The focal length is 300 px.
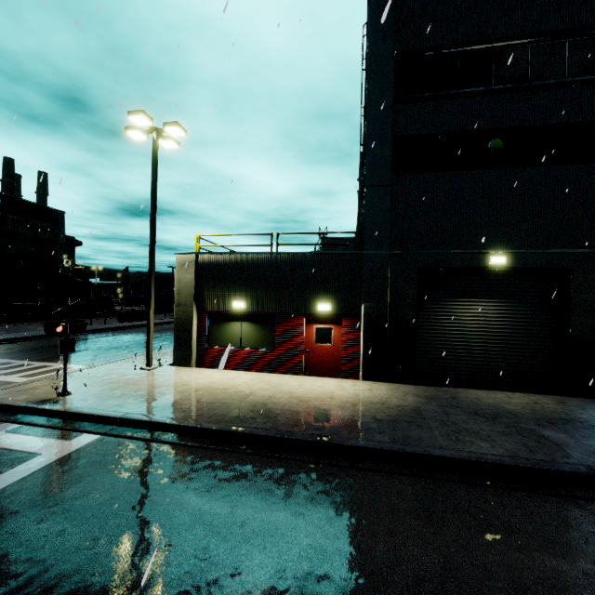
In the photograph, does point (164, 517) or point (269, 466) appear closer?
point (164, 517)

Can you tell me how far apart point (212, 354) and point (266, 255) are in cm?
485

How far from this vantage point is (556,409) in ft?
28.6

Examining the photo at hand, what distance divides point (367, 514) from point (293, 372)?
7.61 meters

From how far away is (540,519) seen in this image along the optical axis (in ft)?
15.0

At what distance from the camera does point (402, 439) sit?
21.5 feet

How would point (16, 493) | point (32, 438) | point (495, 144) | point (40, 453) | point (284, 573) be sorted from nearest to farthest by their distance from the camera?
point (284, 573), point (16, 493), point (40, 453), point (32, 438), point (495, 144)

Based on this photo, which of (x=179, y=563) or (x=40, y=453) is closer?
(x=179, y=563)

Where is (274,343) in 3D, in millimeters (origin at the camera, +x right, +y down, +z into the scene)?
(-943, 1905, 12312)

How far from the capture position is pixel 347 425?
23.7 ft

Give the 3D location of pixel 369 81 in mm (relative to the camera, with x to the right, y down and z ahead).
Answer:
(2770, -8310, 11438)

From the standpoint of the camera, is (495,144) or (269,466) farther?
(495,144)

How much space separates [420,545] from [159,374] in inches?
405

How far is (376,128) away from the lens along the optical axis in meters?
11.4

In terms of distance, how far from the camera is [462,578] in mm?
3553

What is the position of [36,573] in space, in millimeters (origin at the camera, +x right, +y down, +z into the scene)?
(-3058, 3232, 3488)

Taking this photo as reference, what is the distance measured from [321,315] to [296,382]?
2780mm

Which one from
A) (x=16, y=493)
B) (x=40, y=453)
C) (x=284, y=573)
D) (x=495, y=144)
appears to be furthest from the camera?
(x=495, y=144)

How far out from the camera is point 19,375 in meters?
11.9

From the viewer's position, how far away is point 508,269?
11.0 metres

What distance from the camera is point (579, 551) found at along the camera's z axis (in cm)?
399

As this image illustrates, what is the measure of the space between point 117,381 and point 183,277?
474cm

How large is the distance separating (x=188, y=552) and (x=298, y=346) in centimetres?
846
